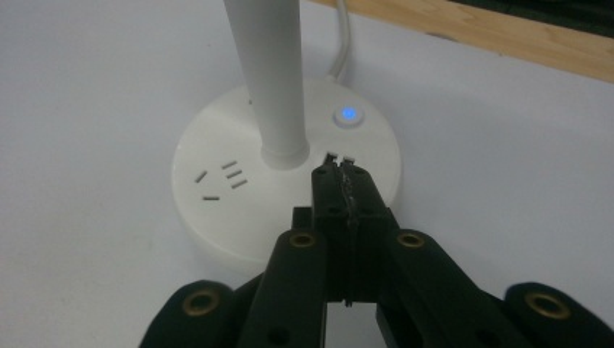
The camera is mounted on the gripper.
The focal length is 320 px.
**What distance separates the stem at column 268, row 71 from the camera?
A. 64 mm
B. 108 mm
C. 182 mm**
B.

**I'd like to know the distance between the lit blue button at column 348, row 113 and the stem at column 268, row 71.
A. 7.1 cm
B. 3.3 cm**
A.

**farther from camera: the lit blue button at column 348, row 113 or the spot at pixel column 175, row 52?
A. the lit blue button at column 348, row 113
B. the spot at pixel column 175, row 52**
B.

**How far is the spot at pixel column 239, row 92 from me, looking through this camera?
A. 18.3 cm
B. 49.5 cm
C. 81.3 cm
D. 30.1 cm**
A.

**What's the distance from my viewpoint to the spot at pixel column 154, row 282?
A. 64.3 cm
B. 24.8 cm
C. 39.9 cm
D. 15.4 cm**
D.

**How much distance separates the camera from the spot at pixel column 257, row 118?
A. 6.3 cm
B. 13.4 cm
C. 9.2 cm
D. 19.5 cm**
B.

